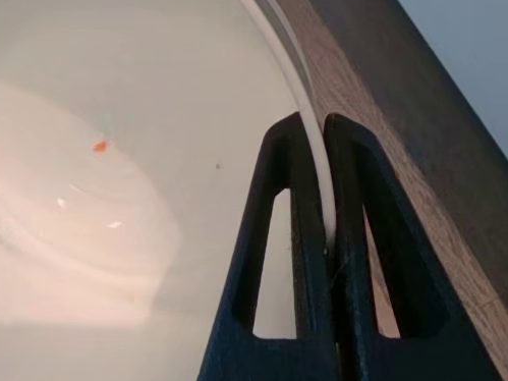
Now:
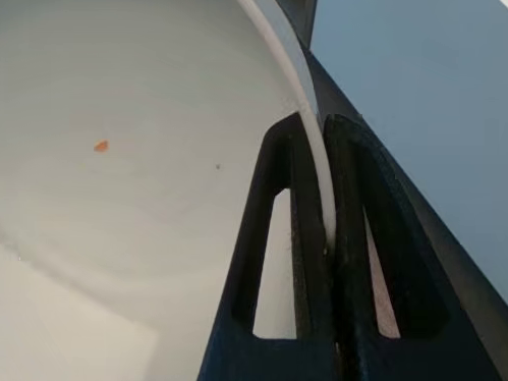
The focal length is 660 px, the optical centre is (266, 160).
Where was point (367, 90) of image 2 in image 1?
out of view
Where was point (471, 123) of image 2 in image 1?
out of view
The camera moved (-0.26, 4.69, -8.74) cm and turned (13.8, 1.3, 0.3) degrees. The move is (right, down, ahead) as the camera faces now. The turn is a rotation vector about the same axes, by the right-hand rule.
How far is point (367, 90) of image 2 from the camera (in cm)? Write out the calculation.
Same point in image 1: out of view, so can't triangulate
Estimated depth ~ 82.7 cm
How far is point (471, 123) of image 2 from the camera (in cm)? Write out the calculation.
Same point in image 1: out of view, so can't triangulate
Estimated depth ~ 66.1 cm
